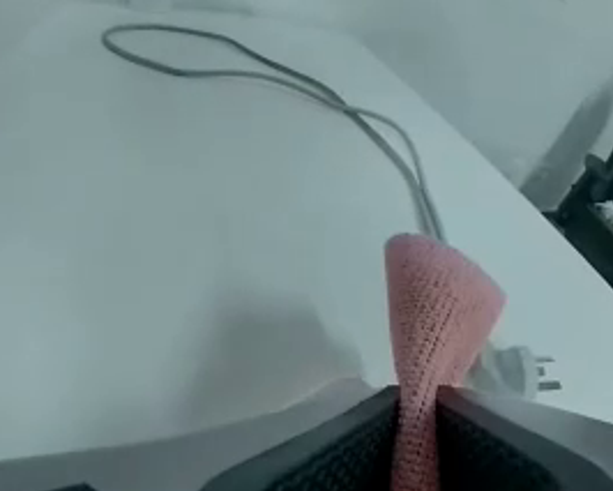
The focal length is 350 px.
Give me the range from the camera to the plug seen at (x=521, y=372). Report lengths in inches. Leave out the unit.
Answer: 6.3
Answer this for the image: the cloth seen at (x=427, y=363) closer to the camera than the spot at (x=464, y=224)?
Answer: Yes
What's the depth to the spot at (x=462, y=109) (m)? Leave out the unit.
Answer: 0.986
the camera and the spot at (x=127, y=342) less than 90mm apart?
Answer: No
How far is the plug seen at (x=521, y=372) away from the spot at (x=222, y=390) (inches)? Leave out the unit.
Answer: 6.1
